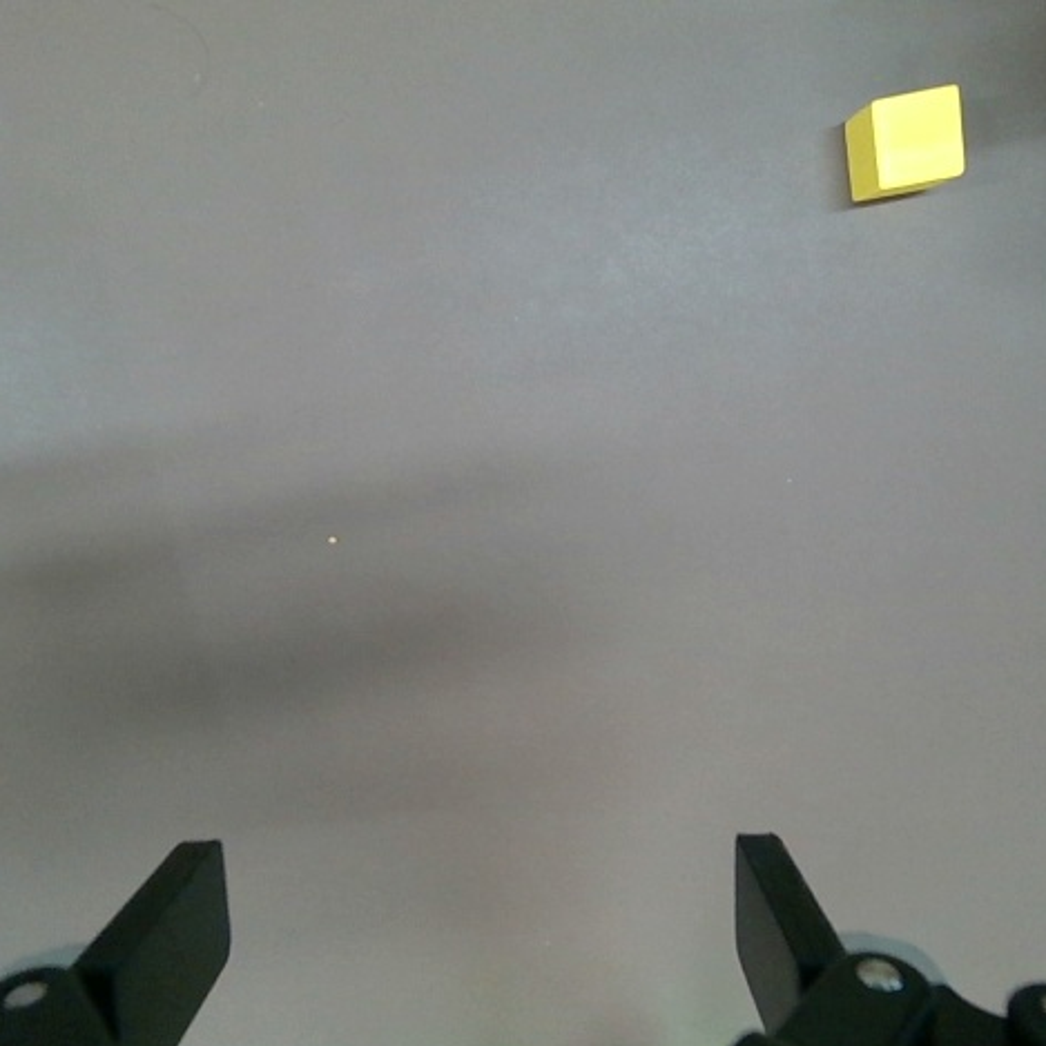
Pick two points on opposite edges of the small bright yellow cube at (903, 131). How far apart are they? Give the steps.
Physical span ≈ 5.3 cm
Edge pixels: (896, 97), (915, 191)
Span in pixels = √((915 − 896)² + (191 − 97)²) = 96 px
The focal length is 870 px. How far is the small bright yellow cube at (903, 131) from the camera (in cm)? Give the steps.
Depth = focal length × physical span / span in pixels = 870 × 5.3 / 96 = 48.0 cm
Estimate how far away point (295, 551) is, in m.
0.59
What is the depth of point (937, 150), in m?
0.49
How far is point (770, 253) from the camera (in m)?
0.55
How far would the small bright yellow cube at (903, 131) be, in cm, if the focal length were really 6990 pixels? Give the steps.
Depth = focal length × physical span / span in pixels = 6990 × 5.3 / 96 = 385.9 cm
